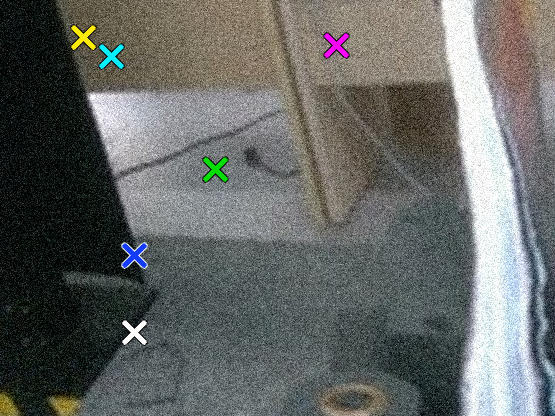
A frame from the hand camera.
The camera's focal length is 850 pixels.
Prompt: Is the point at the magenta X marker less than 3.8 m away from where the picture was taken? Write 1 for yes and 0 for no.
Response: 1

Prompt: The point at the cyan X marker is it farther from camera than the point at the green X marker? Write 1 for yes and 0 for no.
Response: 0

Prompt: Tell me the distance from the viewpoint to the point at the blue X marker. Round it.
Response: about 1.6 m

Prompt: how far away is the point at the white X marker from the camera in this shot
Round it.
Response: about 1.7 m

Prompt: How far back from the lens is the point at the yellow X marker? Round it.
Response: about 1.8 m

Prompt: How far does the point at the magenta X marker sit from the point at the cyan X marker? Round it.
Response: about 0.5 m

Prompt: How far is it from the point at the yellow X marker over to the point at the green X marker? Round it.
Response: about 0.5 m

